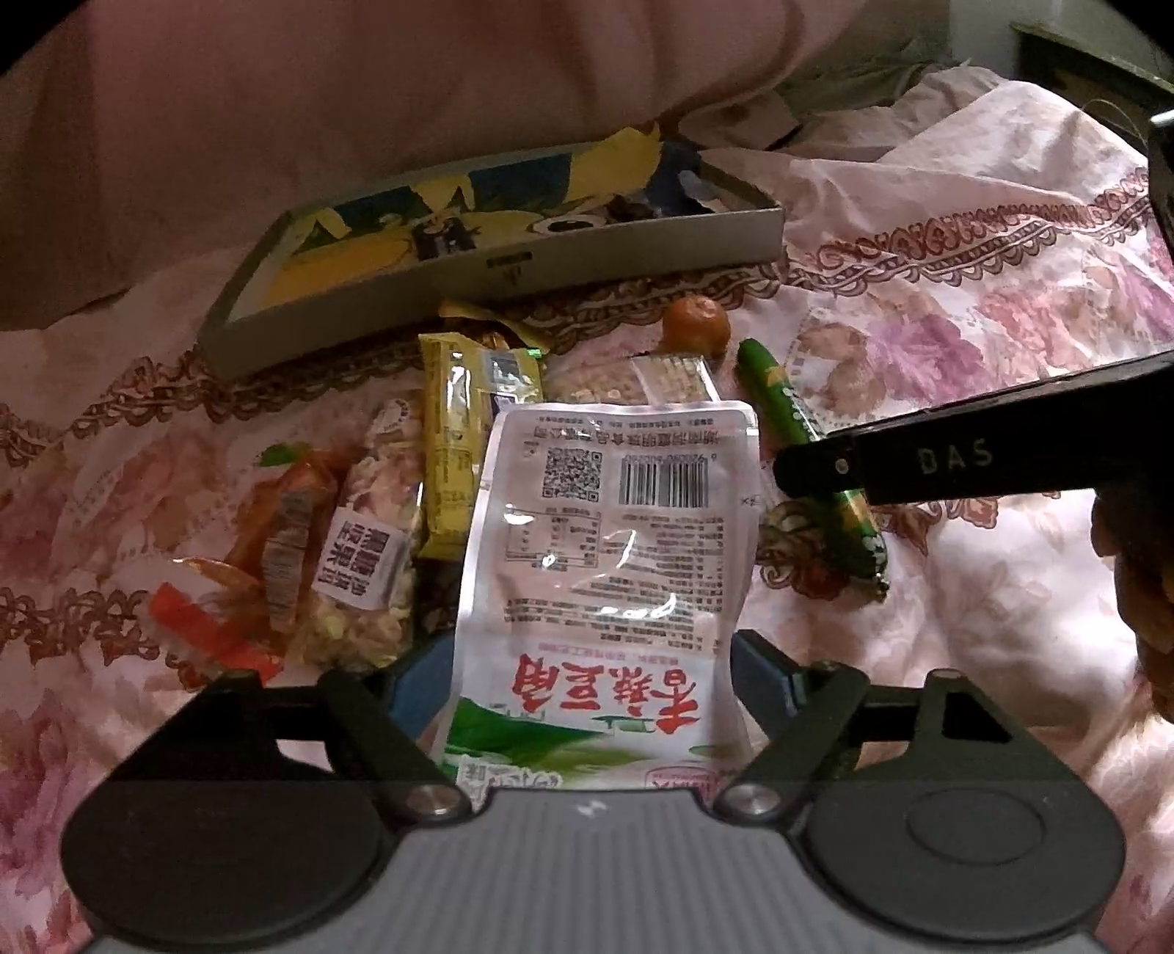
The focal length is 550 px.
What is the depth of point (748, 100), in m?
0.451
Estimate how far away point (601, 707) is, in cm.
13.9
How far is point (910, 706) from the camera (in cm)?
7.8
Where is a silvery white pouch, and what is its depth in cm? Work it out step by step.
Pixel: (610, 528)
Endpoints: (460, 589), (741, 605)
Span in pixels = √((741 − 460)² + (605 − 589)²) = 281 px
True span ≈ 8.5 cm
Distance from the camera = focal length × true span / span in pixels = 550 × 8.5 / 281 = 16.6 cm
